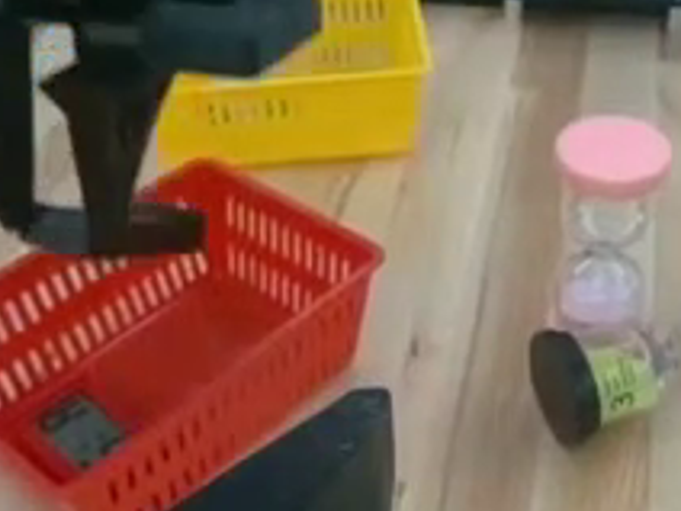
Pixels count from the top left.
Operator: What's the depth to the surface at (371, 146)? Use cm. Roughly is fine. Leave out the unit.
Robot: 56
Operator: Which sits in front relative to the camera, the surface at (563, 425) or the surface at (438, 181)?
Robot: surface at (563, 425)
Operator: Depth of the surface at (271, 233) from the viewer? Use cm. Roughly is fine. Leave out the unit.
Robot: 46
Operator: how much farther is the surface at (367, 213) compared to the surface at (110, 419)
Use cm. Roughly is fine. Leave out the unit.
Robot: 11
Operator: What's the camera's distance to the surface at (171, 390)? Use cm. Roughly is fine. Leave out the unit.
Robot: 45
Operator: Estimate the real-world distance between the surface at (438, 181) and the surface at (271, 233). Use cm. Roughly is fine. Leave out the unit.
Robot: 12
